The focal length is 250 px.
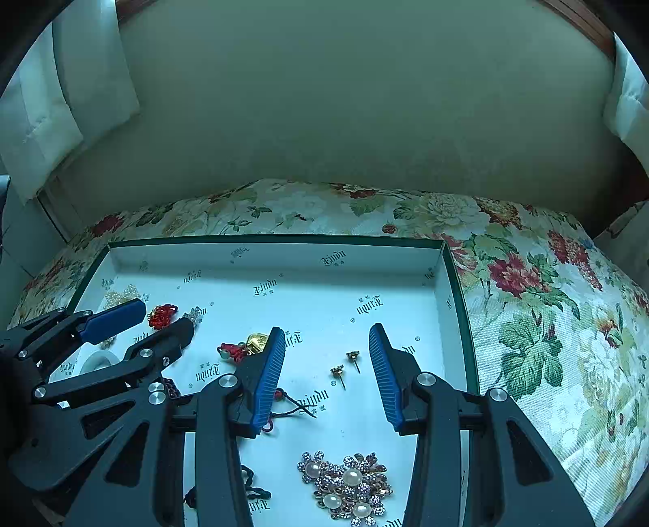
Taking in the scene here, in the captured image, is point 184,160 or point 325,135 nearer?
point 325,135

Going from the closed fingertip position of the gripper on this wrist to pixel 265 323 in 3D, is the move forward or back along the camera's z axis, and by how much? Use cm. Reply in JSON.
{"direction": "forward", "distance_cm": 3.5}

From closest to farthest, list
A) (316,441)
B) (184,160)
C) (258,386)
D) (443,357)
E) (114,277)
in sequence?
1. (258,386)
2. (316,441)
3. (443,357)
4. (114,277)
5. (184,160)

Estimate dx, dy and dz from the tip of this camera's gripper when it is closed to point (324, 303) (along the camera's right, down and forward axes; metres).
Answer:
(-0.003, -0.015, 0.043)

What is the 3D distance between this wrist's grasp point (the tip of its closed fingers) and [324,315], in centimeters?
3.7

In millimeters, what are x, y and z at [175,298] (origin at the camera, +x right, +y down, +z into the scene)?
(-129, 23, 183)

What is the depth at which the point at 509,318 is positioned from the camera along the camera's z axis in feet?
0.492

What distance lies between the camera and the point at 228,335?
0.160m

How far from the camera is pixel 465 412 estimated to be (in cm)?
6.2

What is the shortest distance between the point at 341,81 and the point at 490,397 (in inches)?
13.56

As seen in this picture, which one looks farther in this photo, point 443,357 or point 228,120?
point 228,120

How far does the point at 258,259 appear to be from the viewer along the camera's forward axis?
18.5 centimetres

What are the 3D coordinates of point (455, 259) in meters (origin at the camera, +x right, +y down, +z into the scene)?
(0.121, -0.012, 0.214)

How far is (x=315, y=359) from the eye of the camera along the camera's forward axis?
0.146 metres

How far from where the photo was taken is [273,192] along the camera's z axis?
0.276 meters

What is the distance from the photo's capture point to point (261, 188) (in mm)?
285

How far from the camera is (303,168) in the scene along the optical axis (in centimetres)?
35.2

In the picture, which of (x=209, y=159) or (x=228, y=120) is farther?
(x=209, y=159)

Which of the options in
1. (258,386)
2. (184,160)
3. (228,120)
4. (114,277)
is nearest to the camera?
(258,386)

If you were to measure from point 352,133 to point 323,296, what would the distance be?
9.86 inches

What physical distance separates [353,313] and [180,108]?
0.379 meters

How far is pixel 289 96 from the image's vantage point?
0.881ft

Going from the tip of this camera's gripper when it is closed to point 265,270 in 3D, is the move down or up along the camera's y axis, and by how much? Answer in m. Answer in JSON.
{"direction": "up", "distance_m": 0.037}

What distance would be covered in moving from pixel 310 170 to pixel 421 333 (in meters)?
0.294

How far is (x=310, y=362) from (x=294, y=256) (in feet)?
0.249

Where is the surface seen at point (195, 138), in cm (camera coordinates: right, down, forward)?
(-20.6, -20.8, 30.8)

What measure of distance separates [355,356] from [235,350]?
7.4 cm
